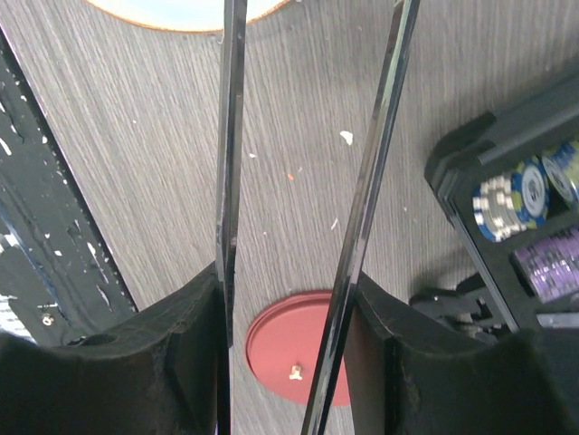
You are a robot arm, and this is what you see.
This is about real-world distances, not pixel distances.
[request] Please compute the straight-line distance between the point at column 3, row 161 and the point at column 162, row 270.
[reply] approx 13.3 centimeters
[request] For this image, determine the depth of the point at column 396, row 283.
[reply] 30.9 centimeters.
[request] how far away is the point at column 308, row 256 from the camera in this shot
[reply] Looks like 30.0 centimeters.
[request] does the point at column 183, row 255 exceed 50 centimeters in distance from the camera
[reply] no
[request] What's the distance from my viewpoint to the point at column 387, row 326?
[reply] Its depth is about 8.2 centimeters.
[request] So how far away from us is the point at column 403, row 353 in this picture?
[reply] Estimated at 6.1 centimeters.
